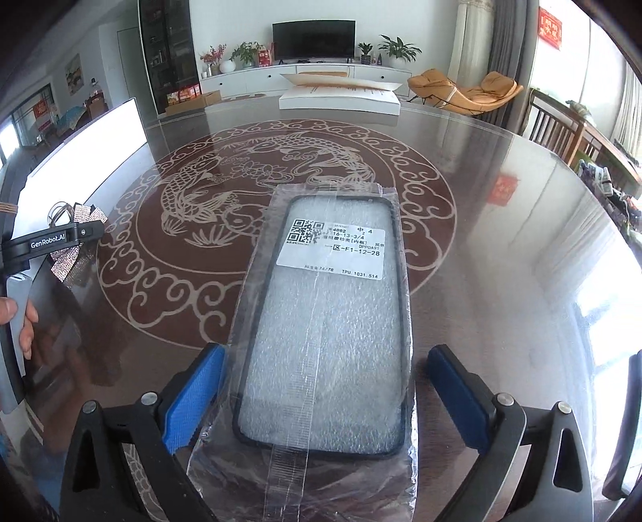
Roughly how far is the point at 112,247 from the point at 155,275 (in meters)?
0.082

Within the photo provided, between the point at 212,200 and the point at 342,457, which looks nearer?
the point at 342,457

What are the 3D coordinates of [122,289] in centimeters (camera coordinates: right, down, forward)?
(-15.1, 1.0, 14.0)

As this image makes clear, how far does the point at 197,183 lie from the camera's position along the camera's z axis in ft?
0.704

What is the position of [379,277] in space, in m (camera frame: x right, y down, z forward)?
(0.029, 0.001, 0.130)

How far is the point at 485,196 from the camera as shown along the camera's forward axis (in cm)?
20.5

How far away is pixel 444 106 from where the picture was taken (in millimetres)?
1403

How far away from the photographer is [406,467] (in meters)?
0.075

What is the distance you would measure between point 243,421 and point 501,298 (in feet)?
0.548

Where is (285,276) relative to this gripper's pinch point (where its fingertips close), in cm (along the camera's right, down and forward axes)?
(-2.2, -3.6, 0.2)

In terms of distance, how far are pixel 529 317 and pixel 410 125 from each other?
317mm

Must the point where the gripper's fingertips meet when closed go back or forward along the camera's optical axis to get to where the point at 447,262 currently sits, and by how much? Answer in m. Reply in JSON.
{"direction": "forward", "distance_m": 0.024}

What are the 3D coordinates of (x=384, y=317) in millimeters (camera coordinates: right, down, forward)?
(29, 20, 116)

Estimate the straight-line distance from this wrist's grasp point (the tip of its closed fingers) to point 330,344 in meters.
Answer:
0.022

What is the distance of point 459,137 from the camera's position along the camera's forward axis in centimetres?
30.3

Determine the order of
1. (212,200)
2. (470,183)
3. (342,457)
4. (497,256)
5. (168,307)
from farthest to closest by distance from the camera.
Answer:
(470,183) → (212,200) → (497,256) → (168,307) → (342,457)

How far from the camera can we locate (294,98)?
34.0 cm

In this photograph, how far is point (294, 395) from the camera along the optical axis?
9.5cm

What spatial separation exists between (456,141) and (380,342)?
0.337 metres

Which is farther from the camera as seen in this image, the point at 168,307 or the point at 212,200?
the point at 212,200

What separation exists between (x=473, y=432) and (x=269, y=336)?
95mm

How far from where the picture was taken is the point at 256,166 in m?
0.227

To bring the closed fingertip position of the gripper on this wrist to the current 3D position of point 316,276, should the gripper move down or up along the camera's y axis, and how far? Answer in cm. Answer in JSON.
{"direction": "up", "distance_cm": 3.6}

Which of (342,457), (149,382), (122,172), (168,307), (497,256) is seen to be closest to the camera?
(342,457)

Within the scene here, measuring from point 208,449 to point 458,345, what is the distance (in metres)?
0.135

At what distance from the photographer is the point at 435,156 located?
249 mm

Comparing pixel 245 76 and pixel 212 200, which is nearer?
pixel 212 200
